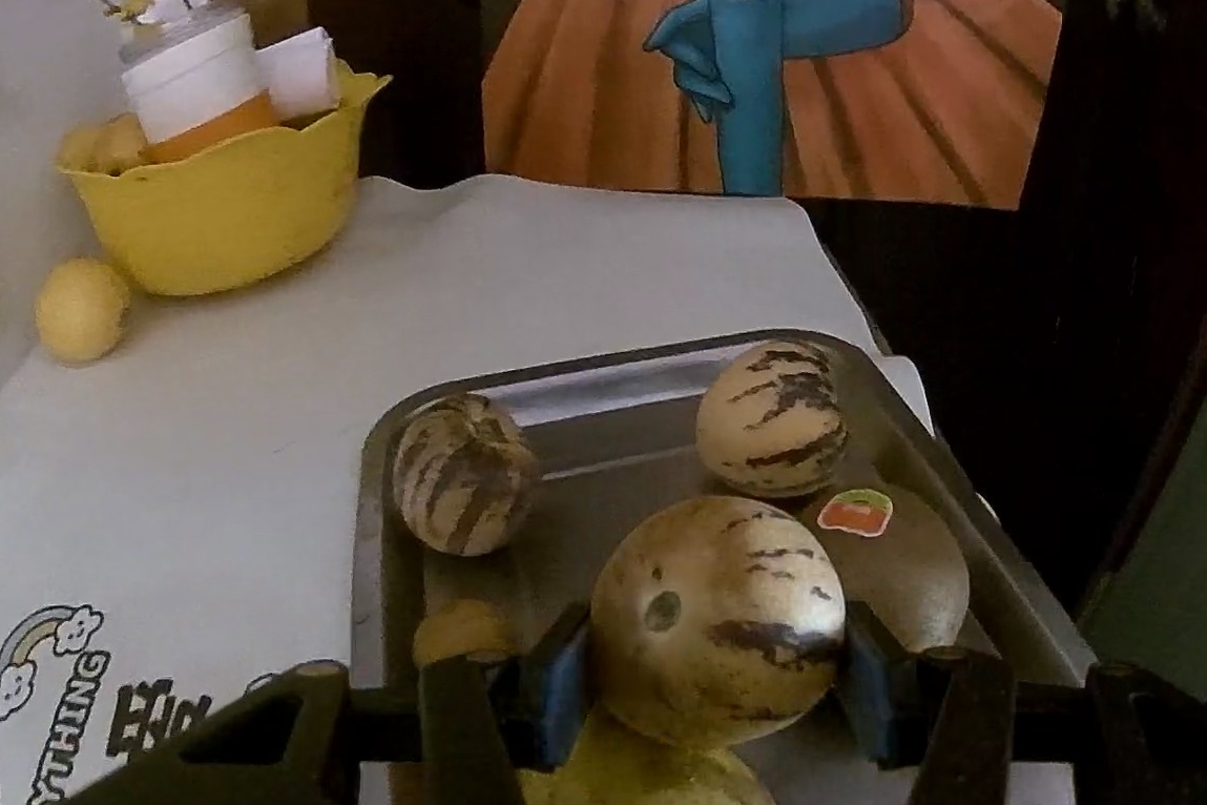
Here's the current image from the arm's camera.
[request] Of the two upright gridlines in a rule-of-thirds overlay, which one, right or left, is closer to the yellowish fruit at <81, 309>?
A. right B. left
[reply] B
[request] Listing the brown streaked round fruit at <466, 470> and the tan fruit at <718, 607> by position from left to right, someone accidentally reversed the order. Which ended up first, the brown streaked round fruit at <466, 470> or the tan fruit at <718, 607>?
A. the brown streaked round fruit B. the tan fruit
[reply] B
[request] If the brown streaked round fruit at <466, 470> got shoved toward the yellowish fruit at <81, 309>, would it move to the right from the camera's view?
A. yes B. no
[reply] B
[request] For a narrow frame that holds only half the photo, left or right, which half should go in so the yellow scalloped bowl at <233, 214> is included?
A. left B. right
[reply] A
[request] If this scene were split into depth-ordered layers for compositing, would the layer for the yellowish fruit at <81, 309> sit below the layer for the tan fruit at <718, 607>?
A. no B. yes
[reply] B
